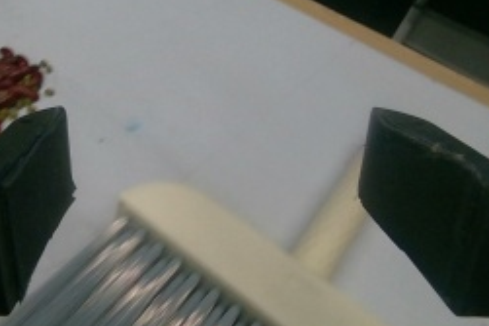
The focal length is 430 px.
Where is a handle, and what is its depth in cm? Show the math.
Location: (330, 233)
Edge pixels: (326, 204), (361, 225)
Size in the image = √((361 - 326)² + (225 - 204)²) = 41 px
Actual size ≈ 2.1 cm
Depth = focal length · actual size / size in the image = 430 · 2.1 / 41 = 22.0 cm
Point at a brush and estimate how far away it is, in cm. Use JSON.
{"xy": [182, 285], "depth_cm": 18.1}
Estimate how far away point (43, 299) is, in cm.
16.2
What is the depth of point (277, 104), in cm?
30.3
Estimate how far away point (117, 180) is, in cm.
21.8
